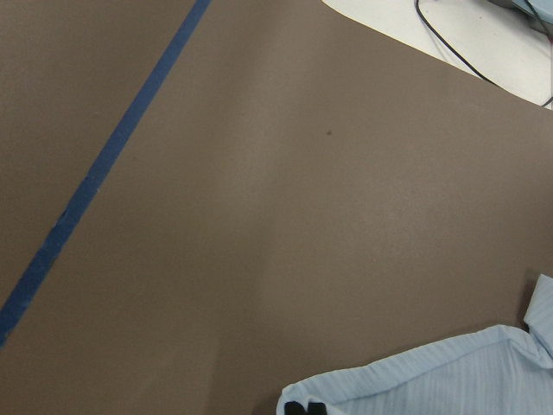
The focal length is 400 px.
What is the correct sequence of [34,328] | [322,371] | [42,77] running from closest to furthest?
[34,328] → [322,371] → [42,77]

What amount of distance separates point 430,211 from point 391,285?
6.4cm

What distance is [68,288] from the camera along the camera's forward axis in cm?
20.3

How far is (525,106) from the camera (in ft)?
1.12

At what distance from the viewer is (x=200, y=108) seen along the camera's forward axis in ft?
0.86

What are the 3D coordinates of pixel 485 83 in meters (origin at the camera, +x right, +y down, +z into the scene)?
(0.177, -0.108, 0.341)

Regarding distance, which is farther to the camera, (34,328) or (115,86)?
(115,86)

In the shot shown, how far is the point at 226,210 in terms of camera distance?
0.24 metres

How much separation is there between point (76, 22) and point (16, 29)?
0.04 metres

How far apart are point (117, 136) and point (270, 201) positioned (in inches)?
3.90

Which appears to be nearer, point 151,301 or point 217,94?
point 151,301

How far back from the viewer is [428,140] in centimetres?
30.1

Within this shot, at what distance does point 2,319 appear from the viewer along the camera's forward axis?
0.19 metres

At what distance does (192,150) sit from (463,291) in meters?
0.20

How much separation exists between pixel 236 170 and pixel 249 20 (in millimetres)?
129

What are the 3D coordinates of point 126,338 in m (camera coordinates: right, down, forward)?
(-0.075, 0.064, 0.201)

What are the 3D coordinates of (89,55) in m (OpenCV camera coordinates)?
(-0.120, -0.099, 0.257)

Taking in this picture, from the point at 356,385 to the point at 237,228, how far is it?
0.359 feet

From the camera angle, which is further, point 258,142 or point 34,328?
point 258,142

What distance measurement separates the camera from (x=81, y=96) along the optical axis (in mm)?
245

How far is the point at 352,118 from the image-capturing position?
0.29 meters

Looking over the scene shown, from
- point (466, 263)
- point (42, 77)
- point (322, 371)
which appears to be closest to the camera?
point (322, 371)

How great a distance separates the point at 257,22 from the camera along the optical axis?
30.4 cm
